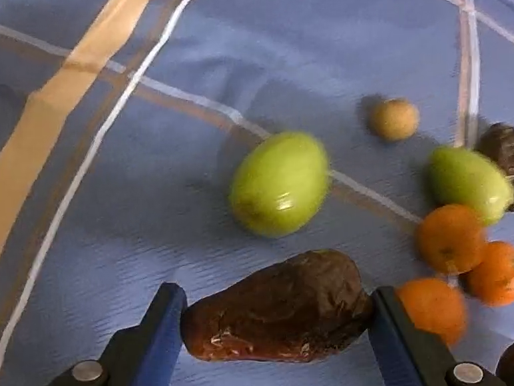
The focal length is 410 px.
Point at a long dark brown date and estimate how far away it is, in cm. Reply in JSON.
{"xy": [276, 319], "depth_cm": 10.5}
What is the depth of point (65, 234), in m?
0.164
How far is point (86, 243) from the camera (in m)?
0.166
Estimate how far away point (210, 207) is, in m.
0.187
